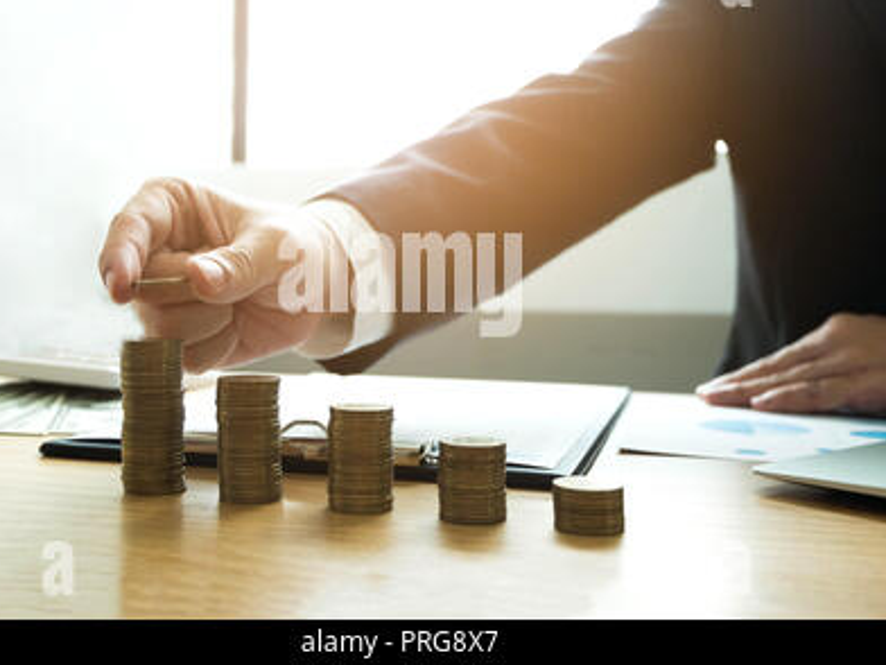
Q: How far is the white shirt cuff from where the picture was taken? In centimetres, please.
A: ~71.7 centimeters
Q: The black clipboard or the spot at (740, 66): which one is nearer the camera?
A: The black clipboard
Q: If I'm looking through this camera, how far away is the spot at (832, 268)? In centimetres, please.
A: ~93.0 centimeters
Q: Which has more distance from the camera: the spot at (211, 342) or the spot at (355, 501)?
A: The spot at (211, 342)
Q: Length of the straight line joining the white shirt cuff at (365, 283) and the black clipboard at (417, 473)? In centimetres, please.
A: ~17.4 centimeters
